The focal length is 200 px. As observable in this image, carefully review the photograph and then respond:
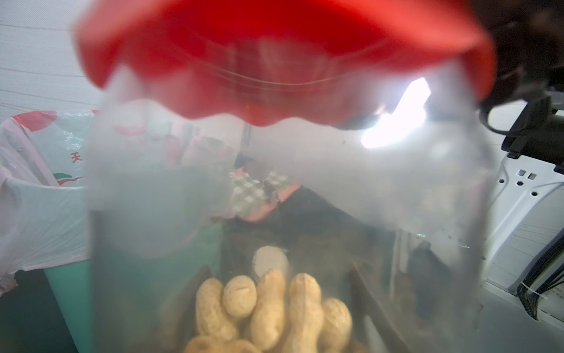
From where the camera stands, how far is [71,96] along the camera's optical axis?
16.67 inches

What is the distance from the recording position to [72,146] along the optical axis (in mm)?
242

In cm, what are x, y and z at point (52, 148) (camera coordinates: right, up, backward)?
(-26.1, 2.3, -22.7)

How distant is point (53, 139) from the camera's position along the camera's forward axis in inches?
8.93

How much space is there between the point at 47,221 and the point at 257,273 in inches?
6.31

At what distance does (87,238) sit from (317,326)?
0.636 feet

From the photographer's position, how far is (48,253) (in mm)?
152

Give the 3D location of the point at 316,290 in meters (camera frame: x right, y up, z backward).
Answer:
(0.015, -0.044, -0.077)

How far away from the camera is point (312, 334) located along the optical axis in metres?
0.065

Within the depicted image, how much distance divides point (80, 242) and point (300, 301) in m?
0.189

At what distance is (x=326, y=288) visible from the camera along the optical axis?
14.1 centimetres

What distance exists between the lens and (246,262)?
13.9 centimetres

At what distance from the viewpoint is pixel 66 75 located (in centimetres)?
40.6

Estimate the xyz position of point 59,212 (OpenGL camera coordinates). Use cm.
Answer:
(-16.2, -2.9, -14.5)

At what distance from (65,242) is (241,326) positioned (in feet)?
0.581

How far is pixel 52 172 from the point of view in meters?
0.227

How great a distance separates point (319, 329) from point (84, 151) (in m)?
0.330
